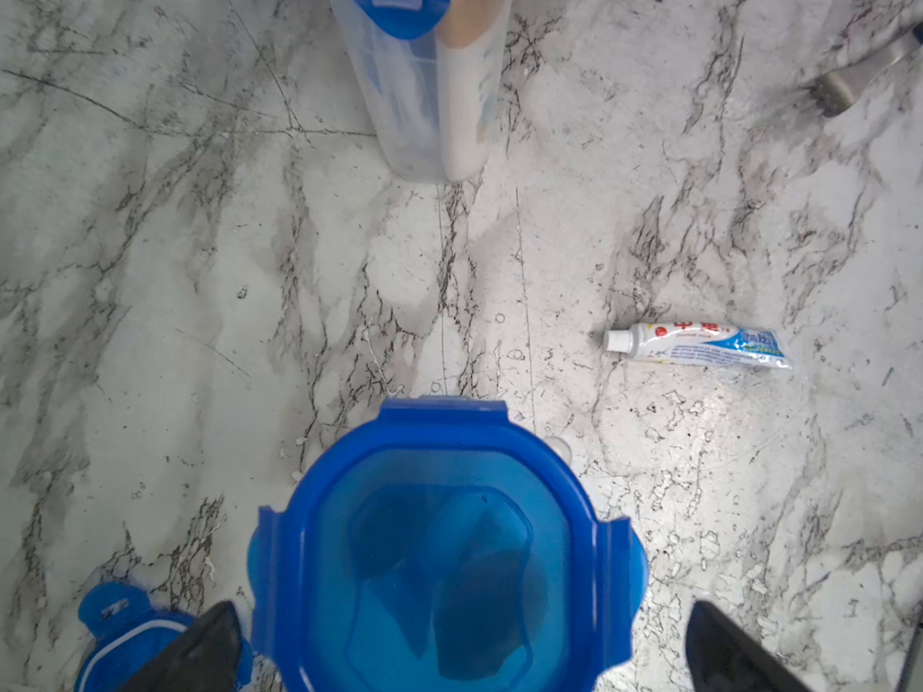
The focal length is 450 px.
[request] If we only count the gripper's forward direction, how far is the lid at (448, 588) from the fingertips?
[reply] 0.3 inches
